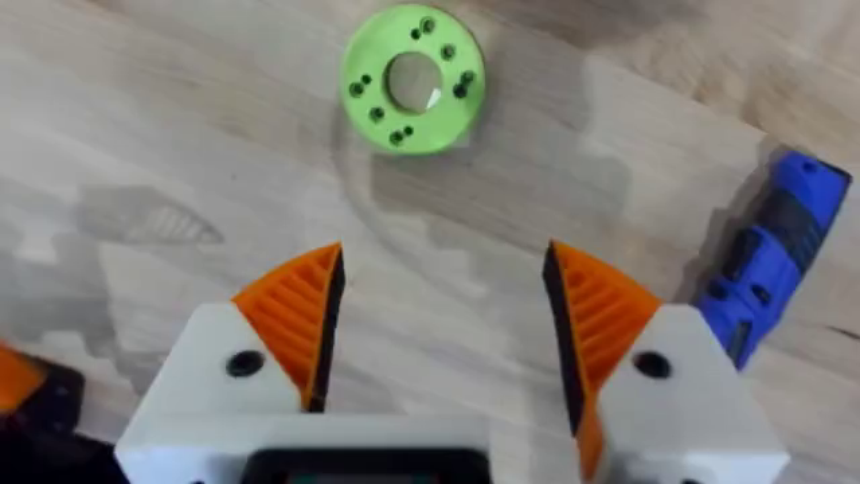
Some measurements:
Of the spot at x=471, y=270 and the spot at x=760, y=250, the spot at x=471, y=270 is lower.
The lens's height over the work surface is 330 mm.
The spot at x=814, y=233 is 38 mm above the work surface.
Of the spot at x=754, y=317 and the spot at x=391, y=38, the spot at x=391, y=38 is lower.
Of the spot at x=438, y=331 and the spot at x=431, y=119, the spot at x=431, y=119 is higher.
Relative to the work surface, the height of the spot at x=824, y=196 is 36 mm.
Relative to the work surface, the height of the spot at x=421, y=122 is 21 mm.
